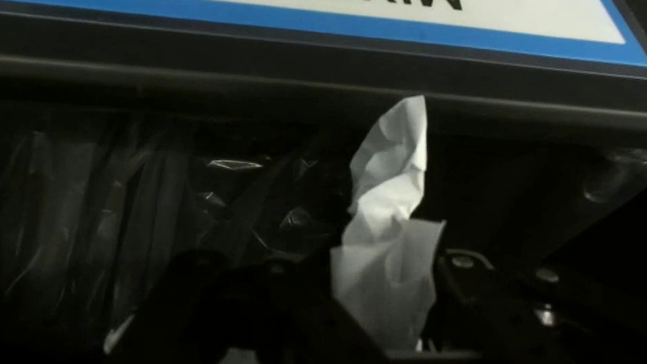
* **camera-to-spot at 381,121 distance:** 161 millimeters
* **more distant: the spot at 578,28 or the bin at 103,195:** The bin at 103,195
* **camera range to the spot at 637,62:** 203 millimeters
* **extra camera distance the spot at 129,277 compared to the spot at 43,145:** 98 millimeters
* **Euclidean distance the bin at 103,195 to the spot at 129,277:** 86 millimeters
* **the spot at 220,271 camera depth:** 122 millimeters
